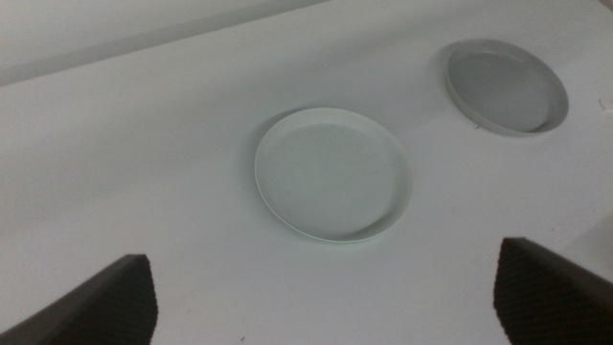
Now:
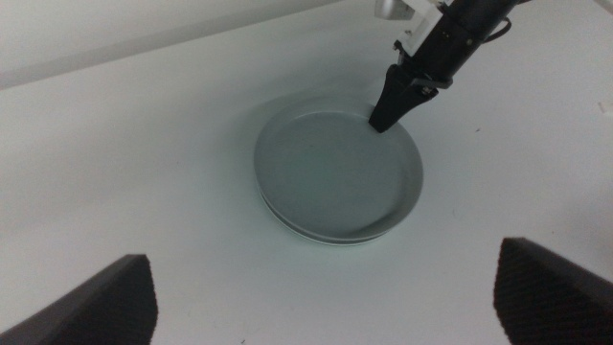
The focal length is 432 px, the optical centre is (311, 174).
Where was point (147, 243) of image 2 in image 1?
[148, 242]
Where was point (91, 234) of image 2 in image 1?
[91, 233]
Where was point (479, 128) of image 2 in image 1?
[478, 126]
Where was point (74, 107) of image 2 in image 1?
[73, 107]
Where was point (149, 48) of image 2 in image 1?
[149, 47]
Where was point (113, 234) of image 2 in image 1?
[113, 233]
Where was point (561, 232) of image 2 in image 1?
[560, 230]
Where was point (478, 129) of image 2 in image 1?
[477, 127]
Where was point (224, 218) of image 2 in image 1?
[224, 217]
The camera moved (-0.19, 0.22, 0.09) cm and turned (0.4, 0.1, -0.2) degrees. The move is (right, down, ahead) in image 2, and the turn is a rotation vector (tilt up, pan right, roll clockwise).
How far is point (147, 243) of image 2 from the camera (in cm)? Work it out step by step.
Same point in image 1: (148, 242)
Lens distortion: small
With the camera's turn undone = (148, 242) rotated by (-0.4, -0.1, 0.2) degrees = (147, 245)
Parallax in y = 245 − 243 = 2 px, too small to triangulate
Depth by eye ≈ 44.8 cm
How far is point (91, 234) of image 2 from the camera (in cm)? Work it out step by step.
Same point in image 1: (91, 233)
Lens distortion: small
With the camera's turn undone = (91, 233) rotated by (-0.4, -0.1, 0.2) degrees = (90, 235)
Parallax in x = 90 − 91 = -1 px, too small to triangulate
Depth by eye ≈ 44.4 cm
